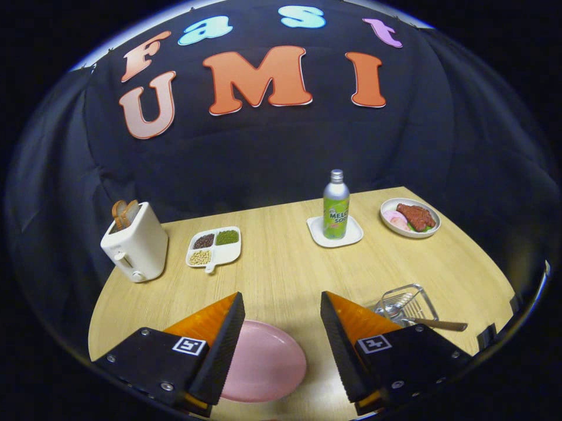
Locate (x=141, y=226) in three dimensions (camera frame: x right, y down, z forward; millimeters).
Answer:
(-349, 42, 386)

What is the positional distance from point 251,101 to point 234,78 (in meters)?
0.124

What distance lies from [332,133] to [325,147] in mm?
67

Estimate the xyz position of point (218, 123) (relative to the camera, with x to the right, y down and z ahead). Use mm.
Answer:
(-221, -354, 588)

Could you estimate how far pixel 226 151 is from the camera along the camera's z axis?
2.147ft

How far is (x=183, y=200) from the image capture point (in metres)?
0.776

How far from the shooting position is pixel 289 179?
732 mm

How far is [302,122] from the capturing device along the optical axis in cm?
60.5

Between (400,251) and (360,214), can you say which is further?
(360,214)

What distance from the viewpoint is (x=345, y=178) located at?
0.741m

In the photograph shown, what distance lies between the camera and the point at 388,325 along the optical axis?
75 millimetres

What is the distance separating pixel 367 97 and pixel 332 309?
0.773 metres

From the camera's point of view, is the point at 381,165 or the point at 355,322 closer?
the point at 355,322

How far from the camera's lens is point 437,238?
405mm

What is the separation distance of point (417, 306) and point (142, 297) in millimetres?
636

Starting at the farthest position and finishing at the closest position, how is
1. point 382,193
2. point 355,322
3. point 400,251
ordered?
point 382,193 > point 400,251 > point 355,322

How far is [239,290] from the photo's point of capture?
1.235ft
